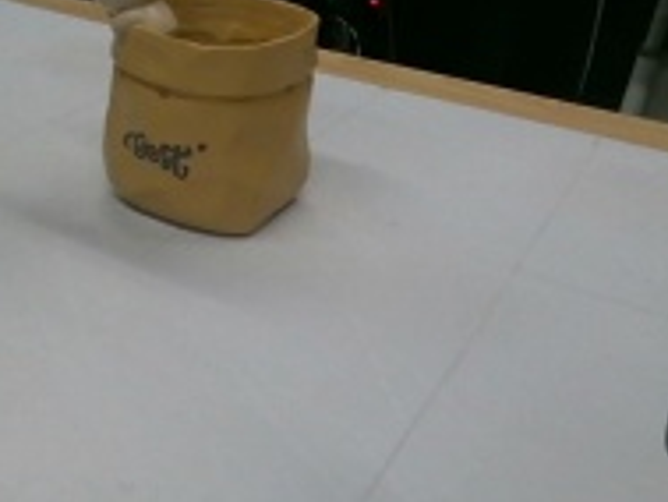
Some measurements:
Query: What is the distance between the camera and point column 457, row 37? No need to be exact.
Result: 1.83 metres.
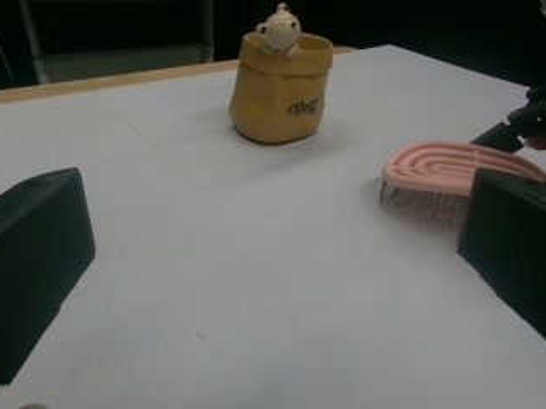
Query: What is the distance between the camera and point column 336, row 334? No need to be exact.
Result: 0.17 metres.
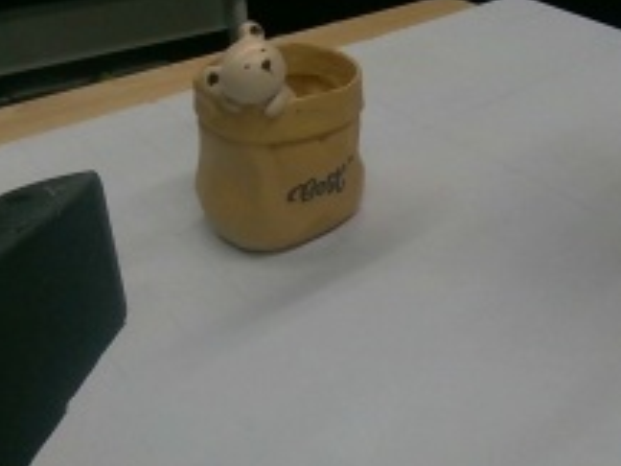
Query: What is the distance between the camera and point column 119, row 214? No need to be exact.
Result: 0.34 metres.
